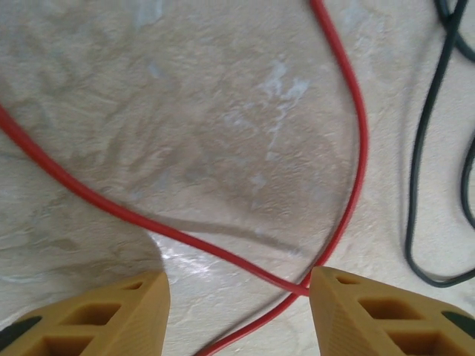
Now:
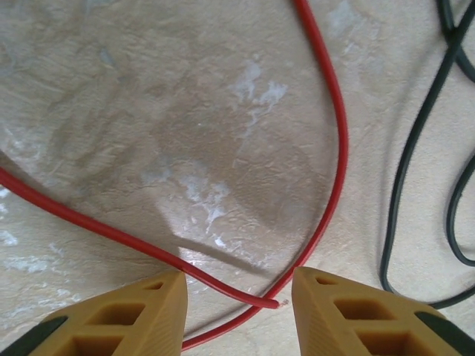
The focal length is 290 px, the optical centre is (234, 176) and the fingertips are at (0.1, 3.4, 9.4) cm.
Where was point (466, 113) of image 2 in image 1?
[467, 90]
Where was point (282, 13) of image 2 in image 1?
[301, 16]
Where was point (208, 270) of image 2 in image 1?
[250, 261]
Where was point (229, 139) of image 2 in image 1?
[262, 133]
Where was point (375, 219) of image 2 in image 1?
[395, 198]
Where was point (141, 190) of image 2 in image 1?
[187, 188]
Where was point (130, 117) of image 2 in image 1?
[175, 121]
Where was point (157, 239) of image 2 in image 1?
[203, 234]
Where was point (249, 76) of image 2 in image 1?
[276, 75]
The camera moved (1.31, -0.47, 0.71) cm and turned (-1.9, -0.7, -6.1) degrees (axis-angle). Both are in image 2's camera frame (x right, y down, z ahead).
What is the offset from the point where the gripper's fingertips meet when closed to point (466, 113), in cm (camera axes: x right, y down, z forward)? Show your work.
Same point in image 1: (467, 90)
Lens distortion: small
Corrected for the turn = (467, 90) rotated by (1.9, 0.7, 6.1) degrees = (484, 105)
Parallax in x = 484 - 466 = 18 px
Pixels from centre = 484 - 234 = 250 px
Depth = (focal length × move right - pixels from centre × move ahead) / parallax = (290 × 1.31 - 250 × 0.71) / 18 = (379.9 - 177.5) / 18 = 202.4 / 18 = 11.2 cm
Right of the camera ≈ 9.1 cm
Down from the camera ≈ -2.5 cm
From the fingertips = (right, down, depth) - fingertips = (9.1, -2.5, 11.2) - (0.1, 3.4, 9.4) = (9.0, -5.9, 1.8) cm
Between the fingers? no
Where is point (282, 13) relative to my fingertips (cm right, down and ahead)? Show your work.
Same point in image 1: (301, 16)
Lens distortion: small
Corrected for the turn = (301, 16) rotated by (1.9, 0.7, 6.1) degrees = (324, 11)
Parallax in x = 324 - 282 = 42 px
Pixels from centre = 324 - 234 = 90 px
Depth = (focal length × move right - pixels from centre × move ahead) / parallax = (290 × 1.31 - 90 × 0.71) / 42 = (379.9 - 63.9) / 42 = 316 / 42 = 7.5 cm
Right of the camera = (x - centre x) × depth / focal length = (282 - 234) × 7.5 / 290 = 1.2 cm
Down from the camera = (y - centre y) × depth / focal length = (13 - 176) × 7.5 / 290 = -4.2 cm
From the fingertips = (right, down, depth) - fingertips = (1.2, -4.2, 7.5) - (0.1, 3.4, 9.4) = (1.1, -7.6, -1.9) cm
Between the fingers? no
